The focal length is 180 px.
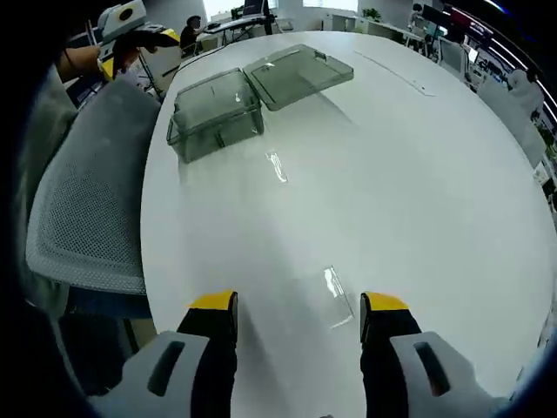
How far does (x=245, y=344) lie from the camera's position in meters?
0.120

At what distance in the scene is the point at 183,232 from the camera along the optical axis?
164 millimetres

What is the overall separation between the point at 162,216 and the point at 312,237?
170 millimetres

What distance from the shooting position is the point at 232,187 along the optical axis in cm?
18.4

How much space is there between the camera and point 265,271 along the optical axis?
147mm

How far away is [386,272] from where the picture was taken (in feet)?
0.459

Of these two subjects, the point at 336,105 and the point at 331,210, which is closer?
the point at 331,210

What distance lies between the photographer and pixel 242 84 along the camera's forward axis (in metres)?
0.224

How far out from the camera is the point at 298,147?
0.203 m

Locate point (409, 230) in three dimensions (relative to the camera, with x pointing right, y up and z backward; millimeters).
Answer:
(115, -18, -154)

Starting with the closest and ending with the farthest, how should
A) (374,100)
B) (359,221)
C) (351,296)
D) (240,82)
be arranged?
(351,296) < (359,221) < (240,82) < (374,100)

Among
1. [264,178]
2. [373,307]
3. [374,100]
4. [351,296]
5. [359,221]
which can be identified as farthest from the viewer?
[374,100]

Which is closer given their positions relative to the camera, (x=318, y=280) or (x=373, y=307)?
(x=373, y=307)

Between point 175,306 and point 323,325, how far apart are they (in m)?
0.137

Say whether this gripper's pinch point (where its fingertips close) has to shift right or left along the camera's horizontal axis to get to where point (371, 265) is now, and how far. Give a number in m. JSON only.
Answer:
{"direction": "right", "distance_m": 0.056}

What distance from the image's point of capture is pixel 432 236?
0.490 ft

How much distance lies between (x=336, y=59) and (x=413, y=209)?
21.6cm

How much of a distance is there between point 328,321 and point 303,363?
0.043 metres

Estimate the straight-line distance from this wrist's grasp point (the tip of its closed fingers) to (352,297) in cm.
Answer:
4.0

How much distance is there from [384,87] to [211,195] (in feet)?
1.220

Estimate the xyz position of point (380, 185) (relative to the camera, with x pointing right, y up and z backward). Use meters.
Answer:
(0.093, 0.029, -0.177)

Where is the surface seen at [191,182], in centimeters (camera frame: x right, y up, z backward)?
(-11.8, 3.5, -19.1)

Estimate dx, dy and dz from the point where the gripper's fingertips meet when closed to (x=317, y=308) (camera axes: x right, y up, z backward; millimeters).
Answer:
(8, -22, -4)

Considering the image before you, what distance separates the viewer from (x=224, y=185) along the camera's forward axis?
0.186m

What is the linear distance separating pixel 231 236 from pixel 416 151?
0.250m

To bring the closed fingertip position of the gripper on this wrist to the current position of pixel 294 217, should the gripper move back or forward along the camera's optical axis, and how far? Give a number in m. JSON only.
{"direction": "forward", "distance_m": 0.039}

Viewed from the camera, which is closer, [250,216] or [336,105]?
[250,216]
